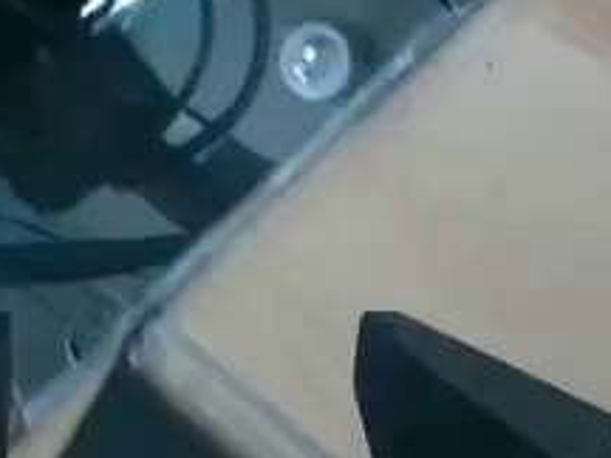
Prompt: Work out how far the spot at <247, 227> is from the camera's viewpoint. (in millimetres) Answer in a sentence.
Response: Seen from the camera, the spot at <247, 227> lies at a depth of 151 millimetres.

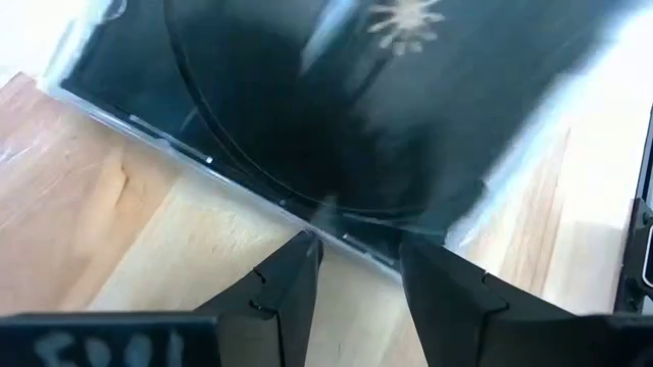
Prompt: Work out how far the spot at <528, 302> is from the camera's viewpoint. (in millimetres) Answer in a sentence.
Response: Seen from the camera, the spot at <528, 302> lies at a depth of 62 millimetres.

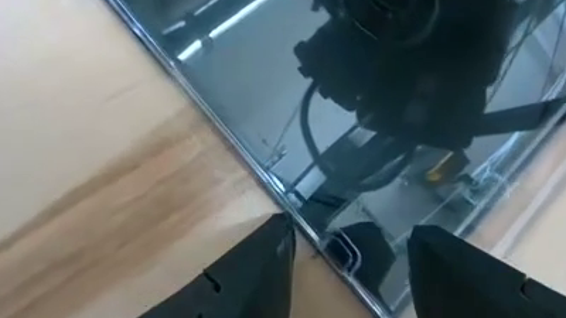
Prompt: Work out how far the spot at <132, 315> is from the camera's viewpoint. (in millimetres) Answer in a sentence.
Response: Seen from the camera, the spot at <132, 315> lies at a depth of 98 millimetres.

